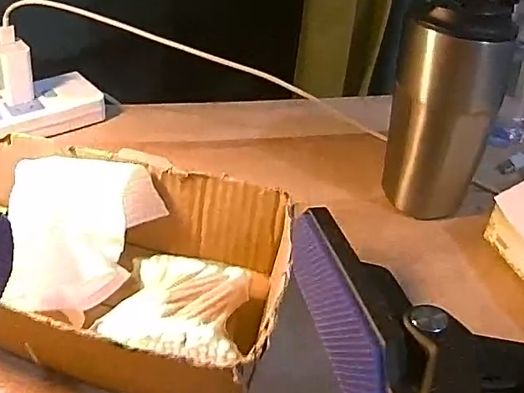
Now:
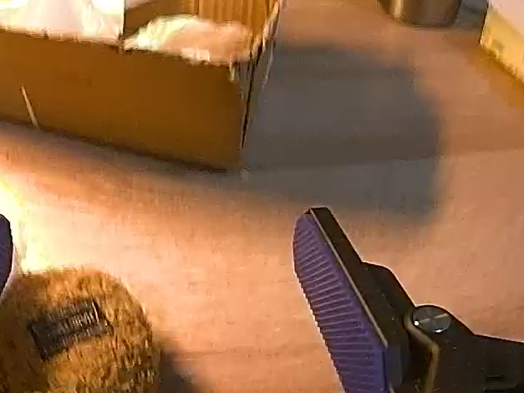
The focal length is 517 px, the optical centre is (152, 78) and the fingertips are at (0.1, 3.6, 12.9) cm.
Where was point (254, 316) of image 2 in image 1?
out of view
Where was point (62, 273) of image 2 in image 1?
out of view
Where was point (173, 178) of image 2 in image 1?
out of view
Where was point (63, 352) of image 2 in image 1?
out of view
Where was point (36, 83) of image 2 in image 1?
[39, 344]
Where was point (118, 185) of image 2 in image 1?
out of view
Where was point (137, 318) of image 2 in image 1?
out of view
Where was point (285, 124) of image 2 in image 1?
[286, 363]
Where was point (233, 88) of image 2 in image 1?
[236, 384]
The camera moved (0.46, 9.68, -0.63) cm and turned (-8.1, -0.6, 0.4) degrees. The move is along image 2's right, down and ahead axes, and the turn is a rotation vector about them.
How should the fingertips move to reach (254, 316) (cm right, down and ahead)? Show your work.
Match in image 1: out of view, so can't triangulate
Depth: about 18.0 cm
Right of the camera: about 3.9 cm
Down from the camera: about 9.1 cm
Offset = (right, down, depth) - fingertips = (3.9, 9.1, 18.0) - (0.1, 3.6, 12.9) = (3.8, 5.5, 5.1) cm
Is that point where the fingertips would close? no
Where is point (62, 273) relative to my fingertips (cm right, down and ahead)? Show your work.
Match in image 1: out of view, so can't triangulate
Depth: about 17.0 cm
Right of the camera: about -3.2 cm
Down from the camera: about 6.9 cm
Offset = (right, down, depth) - fingertips = (-3.2, 6.9, 17.0) - (0.1, 3.6, 12.9) = (-3.3, 3.3, 4.1) cm
Is that point where the fingertips would close? no
